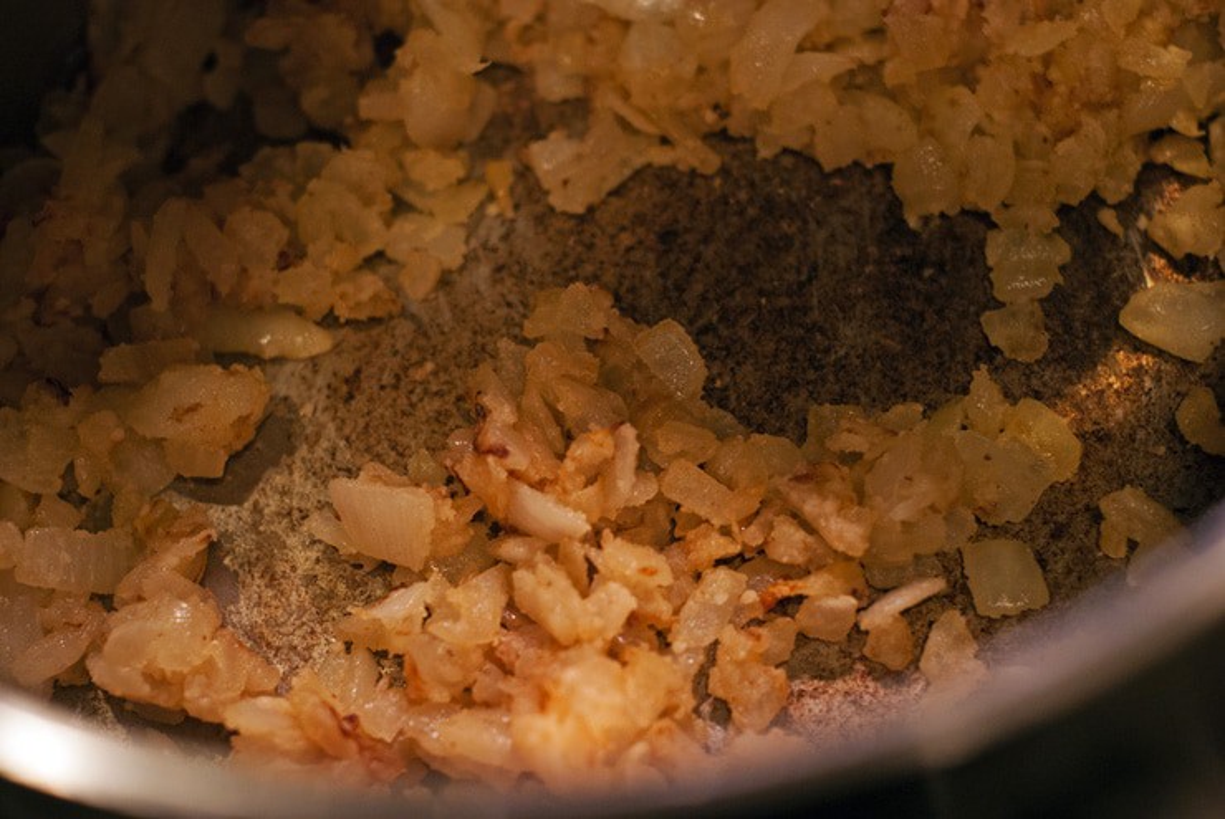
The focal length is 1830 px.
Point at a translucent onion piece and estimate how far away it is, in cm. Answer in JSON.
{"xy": [75, 560], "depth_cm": 18.5}
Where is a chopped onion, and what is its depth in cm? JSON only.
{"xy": [264, 333], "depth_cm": 20.0}
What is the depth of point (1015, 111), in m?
0.200
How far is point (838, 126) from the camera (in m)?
0.201
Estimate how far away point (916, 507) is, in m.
0.180
